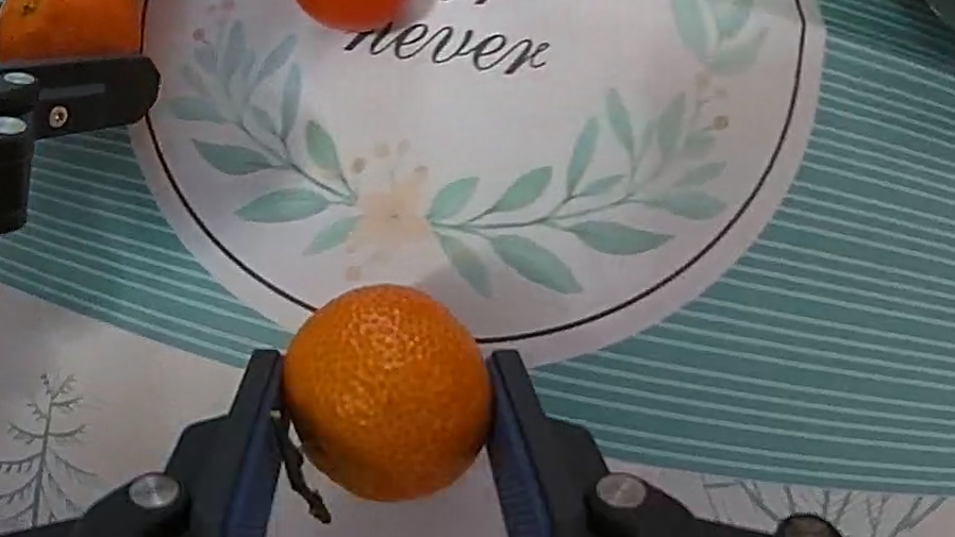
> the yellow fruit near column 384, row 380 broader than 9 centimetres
No.
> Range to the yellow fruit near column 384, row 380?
10.4 centimetres.
